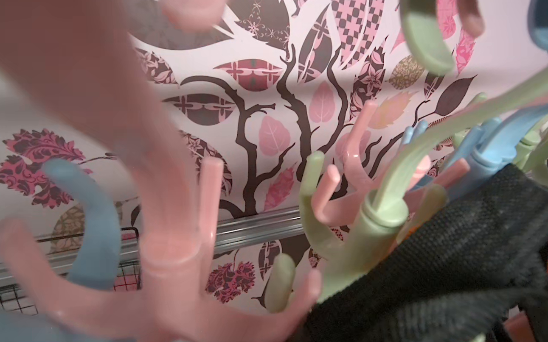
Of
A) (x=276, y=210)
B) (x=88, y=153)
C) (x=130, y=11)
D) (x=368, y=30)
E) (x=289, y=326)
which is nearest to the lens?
(x=289, y=326)

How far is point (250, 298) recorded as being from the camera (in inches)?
20.77

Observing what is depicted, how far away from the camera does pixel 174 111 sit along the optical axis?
35.8 cm

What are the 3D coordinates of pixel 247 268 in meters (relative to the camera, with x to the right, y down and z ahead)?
(-0.041, 0.155, 0.498)

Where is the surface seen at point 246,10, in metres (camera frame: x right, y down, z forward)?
(-0.030, -0.175, 0.333)

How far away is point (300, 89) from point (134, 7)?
0.204m

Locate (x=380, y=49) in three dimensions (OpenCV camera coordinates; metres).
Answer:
(0.159, -0.169, 0.401)

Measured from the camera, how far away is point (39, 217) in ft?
1.187

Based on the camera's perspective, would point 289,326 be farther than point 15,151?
No

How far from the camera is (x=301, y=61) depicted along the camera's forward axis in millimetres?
376

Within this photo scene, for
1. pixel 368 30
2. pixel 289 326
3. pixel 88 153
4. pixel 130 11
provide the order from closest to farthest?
pixel 289 326 < pixel 130 11 < pixel 88 153 < pixel 368 30

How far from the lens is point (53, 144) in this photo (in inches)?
13.22

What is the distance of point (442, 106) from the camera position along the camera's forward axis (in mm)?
481

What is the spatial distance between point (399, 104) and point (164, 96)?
351 mm

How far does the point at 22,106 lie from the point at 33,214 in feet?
0.386

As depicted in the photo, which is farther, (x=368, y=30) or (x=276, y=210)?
(x=276, y=210)

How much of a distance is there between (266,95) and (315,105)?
7.5 centimetres

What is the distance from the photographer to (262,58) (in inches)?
14.19

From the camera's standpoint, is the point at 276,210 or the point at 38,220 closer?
the point at 38,220

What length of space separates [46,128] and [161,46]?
0.143 metres

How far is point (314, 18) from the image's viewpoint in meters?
0.357

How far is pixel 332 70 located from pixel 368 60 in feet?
0.201

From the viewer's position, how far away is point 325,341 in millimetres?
75
